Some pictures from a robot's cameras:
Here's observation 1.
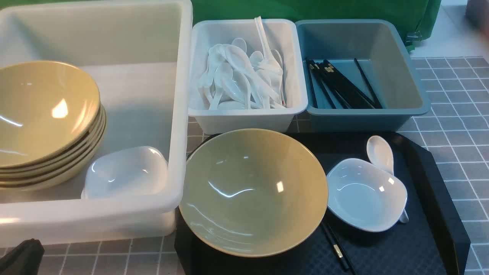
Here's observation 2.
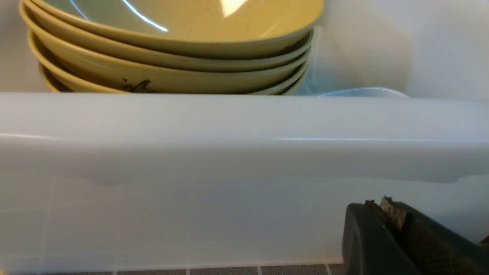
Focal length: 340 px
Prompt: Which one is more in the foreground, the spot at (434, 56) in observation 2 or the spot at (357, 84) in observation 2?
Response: The spot at (434, 56) in observation 2.

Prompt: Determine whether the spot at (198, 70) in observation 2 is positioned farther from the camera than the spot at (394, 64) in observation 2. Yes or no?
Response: No.

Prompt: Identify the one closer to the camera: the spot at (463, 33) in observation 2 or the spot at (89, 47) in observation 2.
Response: The spot at (89, 47) in observation 2.

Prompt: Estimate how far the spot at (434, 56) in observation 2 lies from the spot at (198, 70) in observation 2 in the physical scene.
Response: About 9.4 in.

